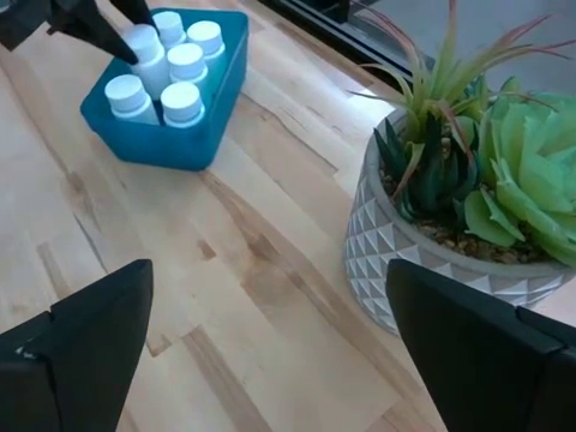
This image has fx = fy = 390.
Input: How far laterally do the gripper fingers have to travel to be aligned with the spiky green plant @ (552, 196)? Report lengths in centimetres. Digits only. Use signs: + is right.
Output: +12
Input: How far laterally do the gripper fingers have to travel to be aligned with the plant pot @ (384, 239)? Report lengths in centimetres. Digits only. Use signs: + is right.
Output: +7
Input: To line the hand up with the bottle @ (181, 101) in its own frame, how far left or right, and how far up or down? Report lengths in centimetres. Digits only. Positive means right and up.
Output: (-7, +3)
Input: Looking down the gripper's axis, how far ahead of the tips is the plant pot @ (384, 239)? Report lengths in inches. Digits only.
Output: 4
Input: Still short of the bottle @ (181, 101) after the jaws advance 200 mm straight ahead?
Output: yes
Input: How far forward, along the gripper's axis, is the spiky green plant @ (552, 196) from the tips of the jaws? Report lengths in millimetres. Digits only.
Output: 62
